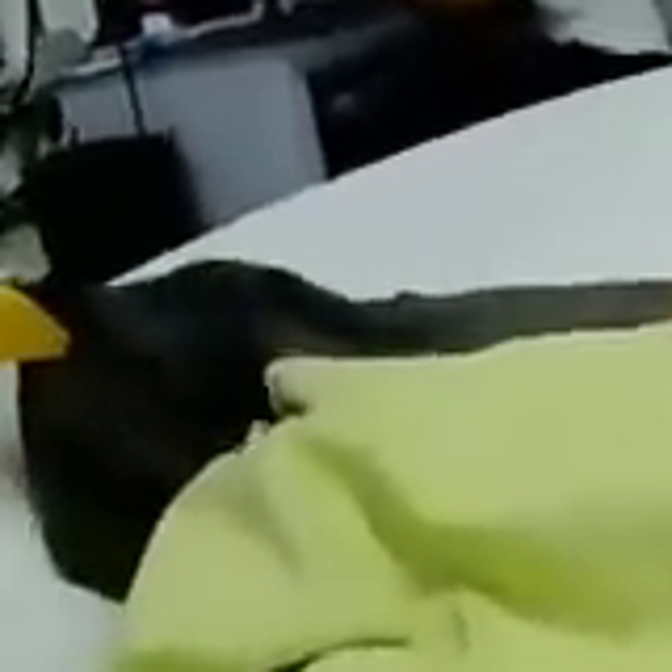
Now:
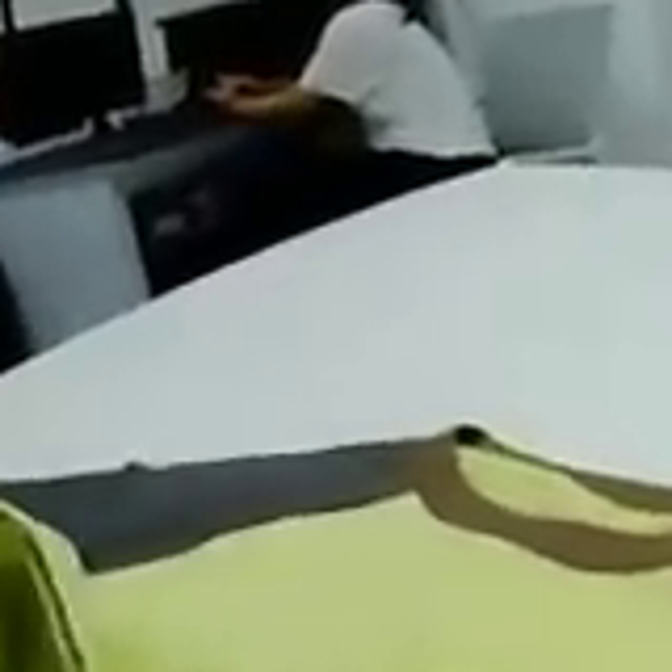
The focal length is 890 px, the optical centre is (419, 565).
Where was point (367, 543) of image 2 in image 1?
[634, 355]
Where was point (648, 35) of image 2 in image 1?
out of view
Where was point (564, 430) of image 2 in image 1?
out of view
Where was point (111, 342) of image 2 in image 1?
[348, 193]
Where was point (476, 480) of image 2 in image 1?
out of view
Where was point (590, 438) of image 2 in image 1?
out of view
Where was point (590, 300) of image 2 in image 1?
out of view
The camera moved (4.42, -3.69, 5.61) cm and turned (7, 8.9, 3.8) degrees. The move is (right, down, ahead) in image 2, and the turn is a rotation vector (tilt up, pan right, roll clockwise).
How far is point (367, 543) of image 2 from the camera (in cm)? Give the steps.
Same point in image 1: (634, 355)
Lens distortion: too large to triangulate
Depth by eye ≈ 28.9 cm
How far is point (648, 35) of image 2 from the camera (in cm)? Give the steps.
Same point in image 1: out of view, so can't triangulate
Depth by eye ≈ 193.8 cm
